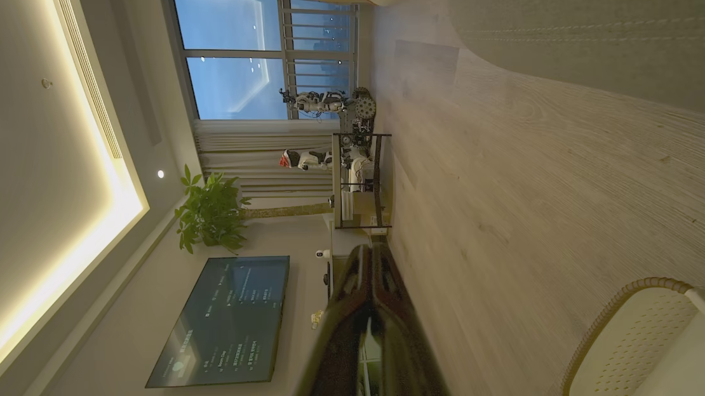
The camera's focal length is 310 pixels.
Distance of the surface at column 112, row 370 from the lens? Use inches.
~85.3 in
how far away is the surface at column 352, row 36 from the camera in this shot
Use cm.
~370.1 cm
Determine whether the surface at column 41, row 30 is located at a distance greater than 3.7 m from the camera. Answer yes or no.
no
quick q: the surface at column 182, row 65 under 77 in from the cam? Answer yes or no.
no
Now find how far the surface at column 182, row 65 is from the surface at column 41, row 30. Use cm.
~131.7 cm
